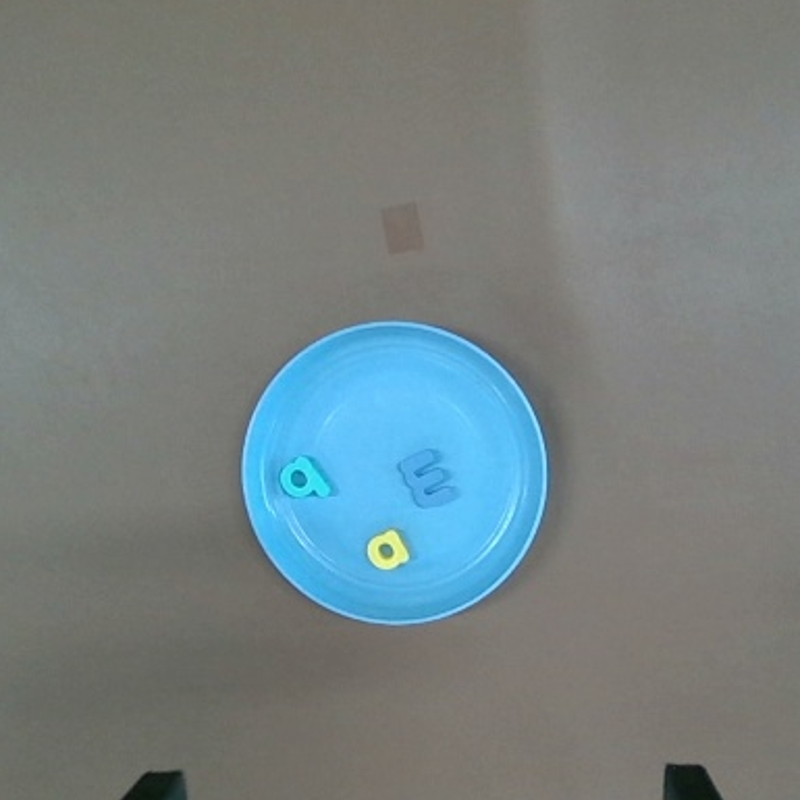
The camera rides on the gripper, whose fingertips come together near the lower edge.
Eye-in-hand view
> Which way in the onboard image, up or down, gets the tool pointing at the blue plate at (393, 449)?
Up.
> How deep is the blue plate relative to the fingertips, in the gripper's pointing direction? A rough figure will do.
15 inches.
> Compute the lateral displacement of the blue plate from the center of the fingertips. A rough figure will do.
2 inches left.
